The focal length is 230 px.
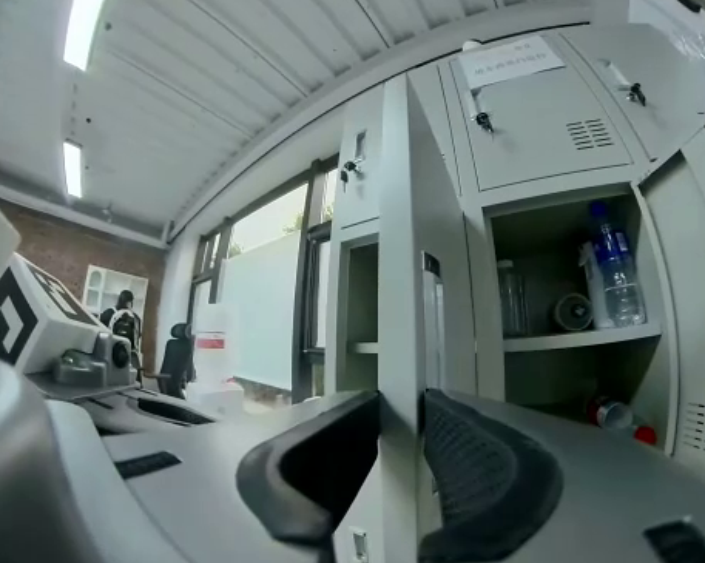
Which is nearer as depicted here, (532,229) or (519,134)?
(519,134)

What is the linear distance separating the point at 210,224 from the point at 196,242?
0.528 metres

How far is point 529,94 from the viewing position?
0.929 ft

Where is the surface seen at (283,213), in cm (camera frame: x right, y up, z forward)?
(-69.0, 65.3, 224.9)

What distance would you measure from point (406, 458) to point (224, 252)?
3348mm

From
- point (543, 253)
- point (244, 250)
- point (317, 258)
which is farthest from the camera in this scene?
point (244, 250)

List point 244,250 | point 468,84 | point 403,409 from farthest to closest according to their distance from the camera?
point 244,250, point 468,84, point 403,409

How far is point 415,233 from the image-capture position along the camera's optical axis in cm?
11.3

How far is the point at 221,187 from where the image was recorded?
2.497m

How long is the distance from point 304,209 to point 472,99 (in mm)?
1626

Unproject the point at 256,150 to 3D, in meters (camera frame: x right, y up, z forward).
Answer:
(-0.905, 1.163, 1.937)

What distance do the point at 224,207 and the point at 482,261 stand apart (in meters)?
3.206

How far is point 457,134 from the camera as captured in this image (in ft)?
1.212

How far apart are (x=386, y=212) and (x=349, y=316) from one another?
0.387 metres

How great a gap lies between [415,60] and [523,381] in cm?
172.8

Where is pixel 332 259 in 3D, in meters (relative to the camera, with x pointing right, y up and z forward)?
(-0.043, 0.046, 0.503)

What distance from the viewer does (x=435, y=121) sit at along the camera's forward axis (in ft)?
1.336

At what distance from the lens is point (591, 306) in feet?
1.060

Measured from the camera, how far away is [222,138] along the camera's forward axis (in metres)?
1.997

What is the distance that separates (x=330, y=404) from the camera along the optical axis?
0.309ft

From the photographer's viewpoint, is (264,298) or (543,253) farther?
(264,298)

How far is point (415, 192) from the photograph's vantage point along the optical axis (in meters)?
0.119

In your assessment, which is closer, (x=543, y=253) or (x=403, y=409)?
(x=403, y=409)
